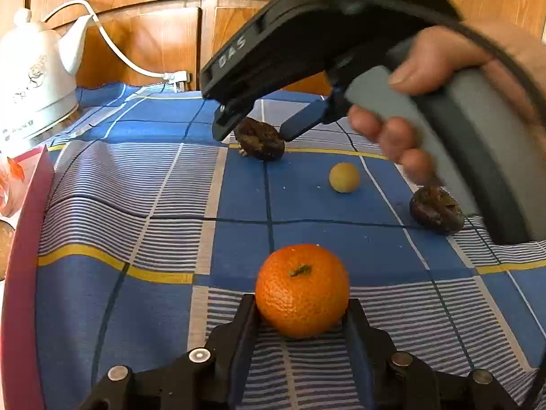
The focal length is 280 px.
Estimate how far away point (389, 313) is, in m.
0.133
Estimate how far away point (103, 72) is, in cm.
33.6
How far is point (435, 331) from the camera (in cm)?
12.6
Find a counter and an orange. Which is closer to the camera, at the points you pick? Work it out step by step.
Counter: at (392, 252), depth ≈ 17.0 cm
Orange: at (302, 290), depth ≈ 9.9 cm
Depths: 9.9 < 17.0
Closer: orange
